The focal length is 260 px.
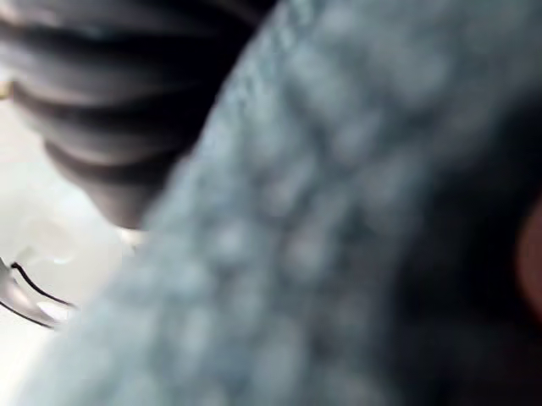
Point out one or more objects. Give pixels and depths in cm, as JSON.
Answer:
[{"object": "blue fabric", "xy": [339, 212], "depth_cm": 3.9}]

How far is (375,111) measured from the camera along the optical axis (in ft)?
0.130

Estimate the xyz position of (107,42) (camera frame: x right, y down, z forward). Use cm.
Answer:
(-3.4, -3.7, 5.5)

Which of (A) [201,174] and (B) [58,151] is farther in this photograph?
(B) [58,151]

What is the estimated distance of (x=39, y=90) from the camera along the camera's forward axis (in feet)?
0.205

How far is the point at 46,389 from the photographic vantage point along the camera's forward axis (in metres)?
0.068

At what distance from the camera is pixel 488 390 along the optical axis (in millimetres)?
37

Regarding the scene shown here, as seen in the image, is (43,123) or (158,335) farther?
(43,123)

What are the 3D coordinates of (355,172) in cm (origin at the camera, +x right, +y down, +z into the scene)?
(1.4, -0.6, 3.9)

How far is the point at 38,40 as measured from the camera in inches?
2.18

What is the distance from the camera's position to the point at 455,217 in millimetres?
33

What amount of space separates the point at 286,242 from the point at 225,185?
16 millimetres

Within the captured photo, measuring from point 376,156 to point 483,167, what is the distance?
0.079 ft

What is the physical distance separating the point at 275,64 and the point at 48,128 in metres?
0.062

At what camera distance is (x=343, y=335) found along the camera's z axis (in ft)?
0.109

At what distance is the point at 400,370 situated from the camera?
0.042 meters

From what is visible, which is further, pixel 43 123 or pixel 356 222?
pixel 43 123
